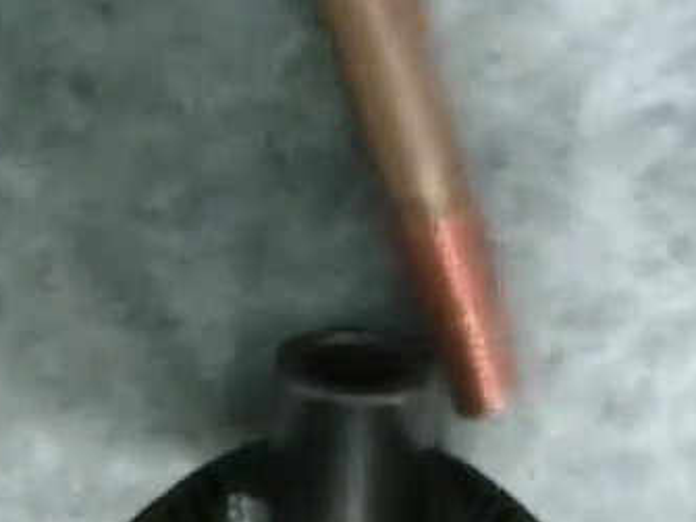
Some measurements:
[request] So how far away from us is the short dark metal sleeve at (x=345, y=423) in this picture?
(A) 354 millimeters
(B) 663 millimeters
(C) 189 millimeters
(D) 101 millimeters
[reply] (D) 101 millimeters
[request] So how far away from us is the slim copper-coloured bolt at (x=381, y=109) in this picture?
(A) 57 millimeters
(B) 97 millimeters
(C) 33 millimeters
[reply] (B) 97 millimeters
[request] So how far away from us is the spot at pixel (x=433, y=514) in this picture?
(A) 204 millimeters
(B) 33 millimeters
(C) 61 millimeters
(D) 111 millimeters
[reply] (D) 111 millimeters
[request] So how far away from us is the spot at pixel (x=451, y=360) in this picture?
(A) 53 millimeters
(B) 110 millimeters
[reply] (B) 110 millimeters
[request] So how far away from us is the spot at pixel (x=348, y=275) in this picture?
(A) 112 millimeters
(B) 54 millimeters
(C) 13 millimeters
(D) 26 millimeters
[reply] (A) 112 millimeters
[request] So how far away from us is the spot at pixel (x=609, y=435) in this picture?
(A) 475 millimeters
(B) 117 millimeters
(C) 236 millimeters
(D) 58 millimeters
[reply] (B) 117 millimeters
